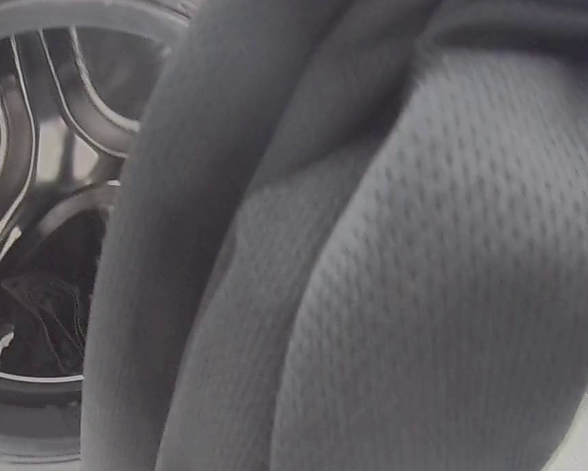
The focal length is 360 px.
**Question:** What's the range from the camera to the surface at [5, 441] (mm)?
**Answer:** approximately 199 millimeters

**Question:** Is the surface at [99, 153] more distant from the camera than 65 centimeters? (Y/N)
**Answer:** N

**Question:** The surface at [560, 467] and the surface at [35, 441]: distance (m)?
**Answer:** approximately 1.604 meters

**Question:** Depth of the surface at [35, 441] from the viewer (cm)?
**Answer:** approximately 21.6 centimeters

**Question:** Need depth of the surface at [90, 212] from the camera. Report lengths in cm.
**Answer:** approximately 44.6 centimeters

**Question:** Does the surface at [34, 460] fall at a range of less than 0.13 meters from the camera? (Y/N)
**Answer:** N

